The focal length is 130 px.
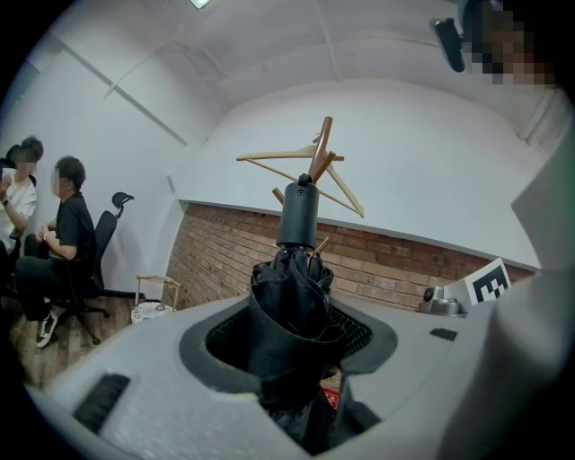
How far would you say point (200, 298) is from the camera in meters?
0.971

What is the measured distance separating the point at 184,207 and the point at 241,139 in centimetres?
108.9

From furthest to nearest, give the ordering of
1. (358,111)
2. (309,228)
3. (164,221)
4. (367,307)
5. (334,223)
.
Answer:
(164,221), (358,111), (334,223), (309,228), (367,307)

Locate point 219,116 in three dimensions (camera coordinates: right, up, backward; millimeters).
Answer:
(-1083, 1772, -1626)

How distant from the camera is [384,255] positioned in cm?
60.2

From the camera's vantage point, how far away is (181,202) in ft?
4.709

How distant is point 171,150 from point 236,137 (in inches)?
35.10

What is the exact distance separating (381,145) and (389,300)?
0.862 metres

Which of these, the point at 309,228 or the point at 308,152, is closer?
the point at 309,228

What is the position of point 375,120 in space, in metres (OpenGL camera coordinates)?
(0.608, 0.765, -0.707)

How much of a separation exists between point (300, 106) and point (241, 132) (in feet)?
2.229

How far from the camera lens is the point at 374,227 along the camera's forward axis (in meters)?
0.550

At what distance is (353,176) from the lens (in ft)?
2.126

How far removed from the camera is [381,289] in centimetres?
56.1

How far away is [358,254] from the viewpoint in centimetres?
65.4

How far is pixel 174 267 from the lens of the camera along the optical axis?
125.9 centimetres

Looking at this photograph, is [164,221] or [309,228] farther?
[164,221]
